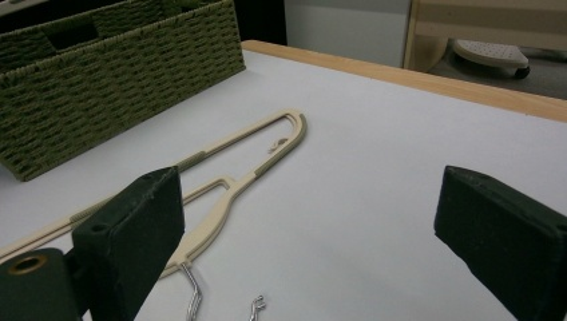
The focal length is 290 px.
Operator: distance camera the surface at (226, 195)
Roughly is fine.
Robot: 0.29 metres
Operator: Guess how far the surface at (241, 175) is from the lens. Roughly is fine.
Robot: 0.32 metres
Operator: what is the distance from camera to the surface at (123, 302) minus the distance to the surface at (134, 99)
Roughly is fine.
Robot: -0.35 metres
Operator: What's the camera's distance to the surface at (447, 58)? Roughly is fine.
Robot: 1.80 metres
